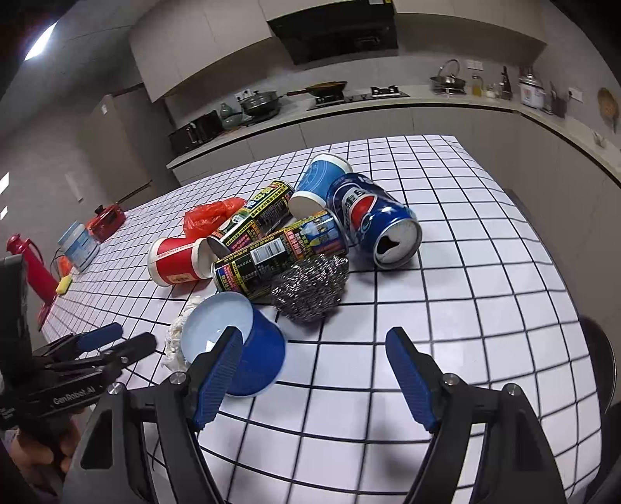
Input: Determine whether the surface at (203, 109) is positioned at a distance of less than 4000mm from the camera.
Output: Yes.
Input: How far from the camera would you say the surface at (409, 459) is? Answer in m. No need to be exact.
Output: Looks like 0.10m.
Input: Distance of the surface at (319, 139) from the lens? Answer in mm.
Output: 1488mm, roughly.
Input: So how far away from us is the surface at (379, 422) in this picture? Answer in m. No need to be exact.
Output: Close to 0.13m.
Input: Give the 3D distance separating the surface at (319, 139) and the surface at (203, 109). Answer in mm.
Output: They're about 1400mm apart.
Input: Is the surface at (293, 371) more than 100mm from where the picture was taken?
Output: Yes.
